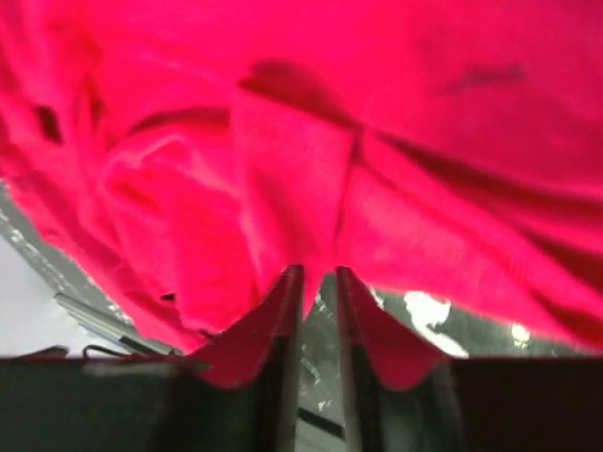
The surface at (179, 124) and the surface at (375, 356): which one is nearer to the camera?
the surface at (375, 356)

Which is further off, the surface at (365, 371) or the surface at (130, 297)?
the surface at (130, 297)

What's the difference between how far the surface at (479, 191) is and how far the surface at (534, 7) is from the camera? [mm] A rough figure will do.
40 millimeters

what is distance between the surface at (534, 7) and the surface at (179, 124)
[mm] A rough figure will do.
155 millimeters

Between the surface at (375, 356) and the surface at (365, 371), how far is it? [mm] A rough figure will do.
6 millimeters

